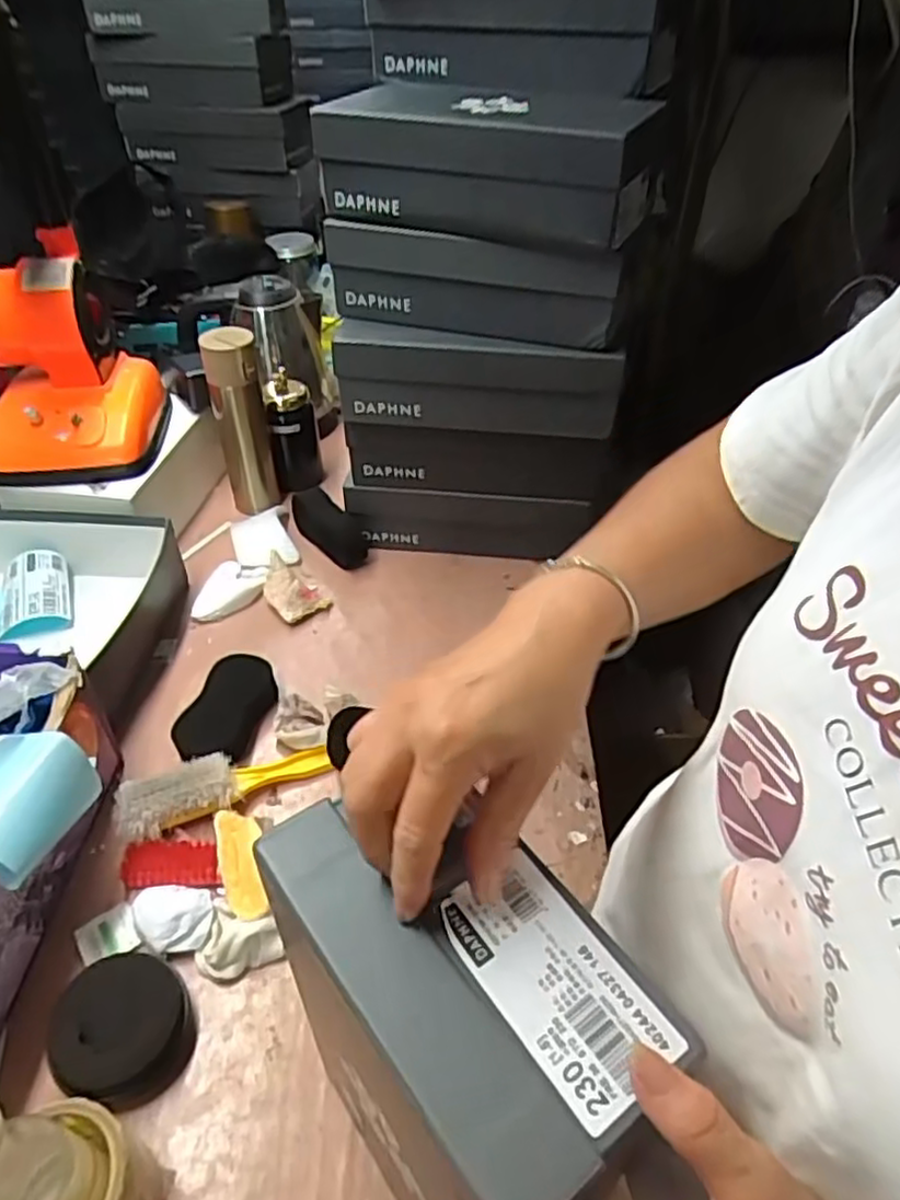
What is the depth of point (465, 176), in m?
0.690
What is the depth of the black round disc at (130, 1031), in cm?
54.6
